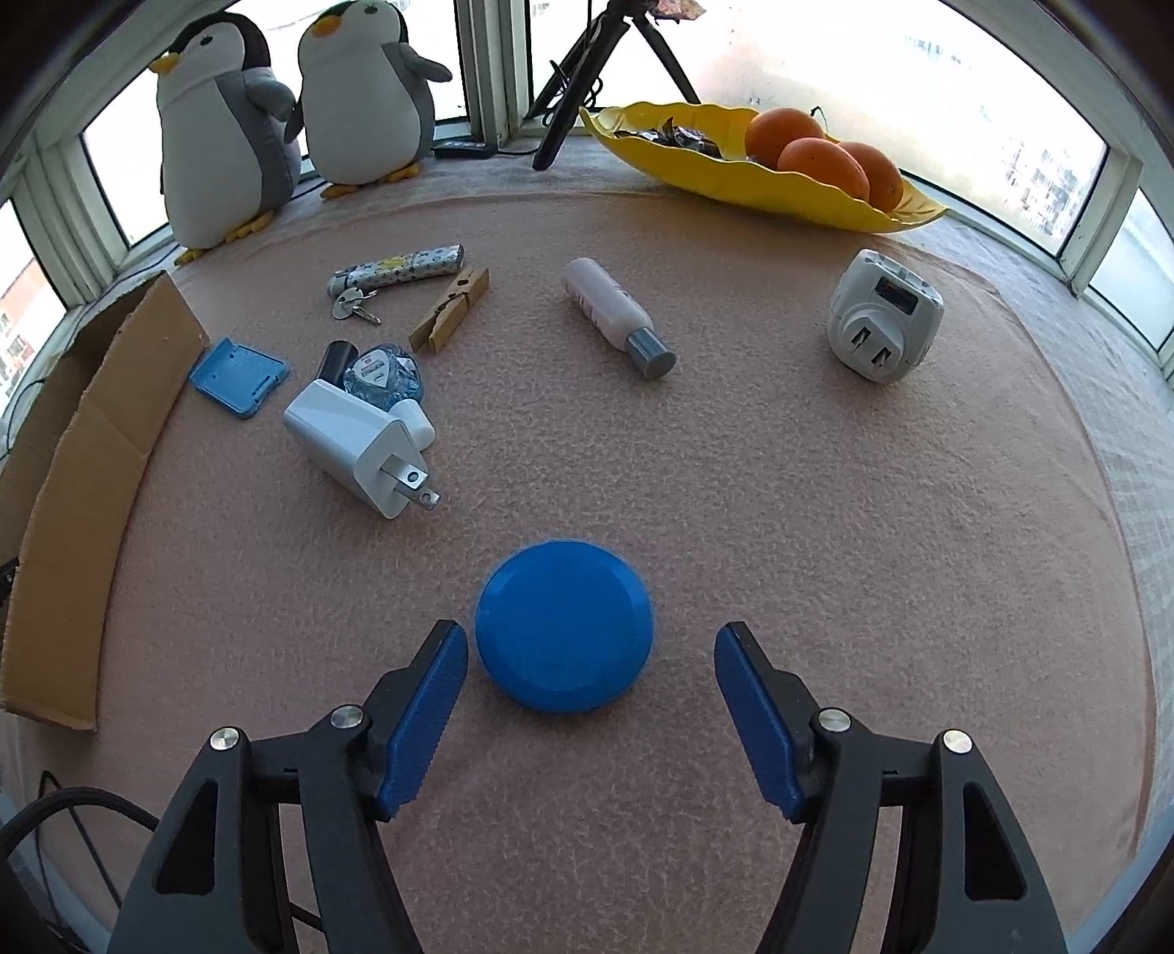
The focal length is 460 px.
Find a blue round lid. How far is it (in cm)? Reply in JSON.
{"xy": [564, 614], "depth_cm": 11.9}
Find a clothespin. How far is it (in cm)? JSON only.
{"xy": [450, 310], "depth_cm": 18.4}
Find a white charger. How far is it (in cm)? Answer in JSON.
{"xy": [886, 316], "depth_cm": 15.4}
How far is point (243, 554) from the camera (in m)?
0.141
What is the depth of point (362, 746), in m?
0.066
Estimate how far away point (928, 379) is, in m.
0.186
